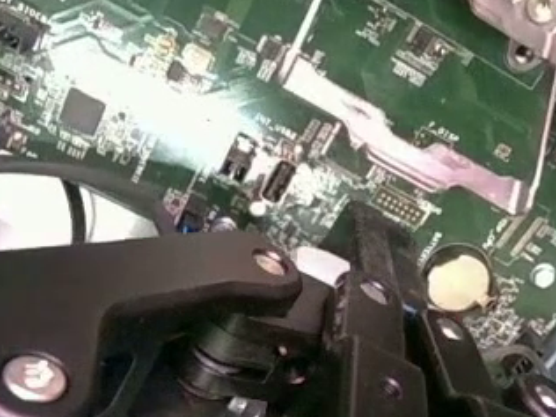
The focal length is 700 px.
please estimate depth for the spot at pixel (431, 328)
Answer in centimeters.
Depth: 12.2cm.
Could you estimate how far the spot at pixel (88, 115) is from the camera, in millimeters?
Approximately 209mm.
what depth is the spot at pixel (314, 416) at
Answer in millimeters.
Roughly 91mm from the viewpoint.
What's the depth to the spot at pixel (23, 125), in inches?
Looks like 8.4in.
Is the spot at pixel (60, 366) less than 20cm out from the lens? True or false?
true
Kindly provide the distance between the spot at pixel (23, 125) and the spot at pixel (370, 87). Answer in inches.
That's roughly 4.0in.
